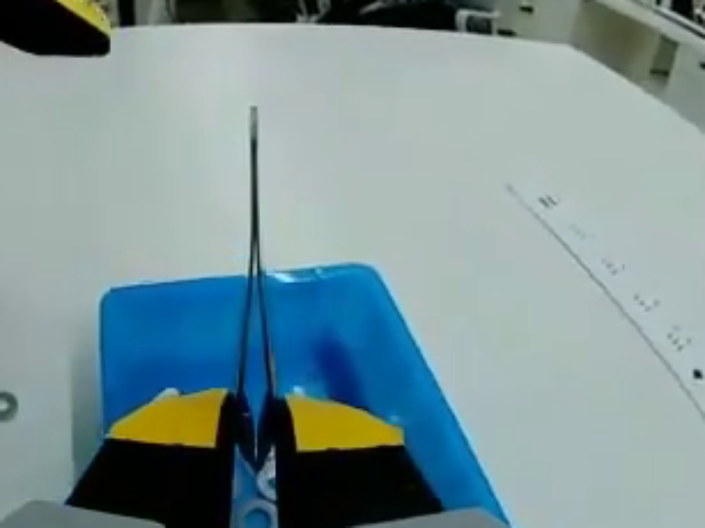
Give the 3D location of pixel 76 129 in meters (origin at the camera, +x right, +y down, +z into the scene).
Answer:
(-0.236, -0.111, 0.357)

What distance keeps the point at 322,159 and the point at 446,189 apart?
0.345 feet

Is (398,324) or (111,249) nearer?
(398,324)

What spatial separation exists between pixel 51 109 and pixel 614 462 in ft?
1.699

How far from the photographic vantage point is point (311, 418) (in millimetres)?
100

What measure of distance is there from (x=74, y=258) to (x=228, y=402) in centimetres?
20.5

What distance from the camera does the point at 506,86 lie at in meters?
0.623

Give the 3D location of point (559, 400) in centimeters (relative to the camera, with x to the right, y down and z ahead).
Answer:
(11.8, 8.0, 25.1)

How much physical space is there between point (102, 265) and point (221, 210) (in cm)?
9.1

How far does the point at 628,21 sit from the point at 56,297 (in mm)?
3516

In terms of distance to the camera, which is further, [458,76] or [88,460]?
[458,76]

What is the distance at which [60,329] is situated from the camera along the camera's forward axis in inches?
8.57

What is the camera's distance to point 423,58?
0.647 m

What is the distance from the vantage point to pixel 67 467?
169 millimetres

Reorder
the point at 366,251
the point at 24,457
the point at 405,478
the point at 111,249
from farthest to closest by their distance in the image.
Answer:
the point at 366,251 → the point at 111,249 → the point at 24,457 → the point at 405,478

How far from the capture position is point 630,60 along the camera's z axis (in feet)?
9.329

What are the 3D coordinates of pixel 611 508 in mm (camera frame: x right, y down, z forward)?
(138, 130, 202)

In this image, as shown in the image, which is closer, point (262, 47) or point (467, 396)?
point (467, 396)

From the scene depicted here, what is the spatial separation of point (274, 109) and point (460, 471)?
14.91 inches

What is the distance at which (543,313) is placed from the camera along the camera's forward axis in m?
0.302

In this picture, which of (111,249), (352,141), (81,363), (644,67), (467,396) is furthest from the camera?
(644,67)

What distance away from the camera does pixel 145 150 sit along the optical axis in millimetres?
353

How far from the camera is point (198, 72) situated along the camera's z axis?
0.483 m
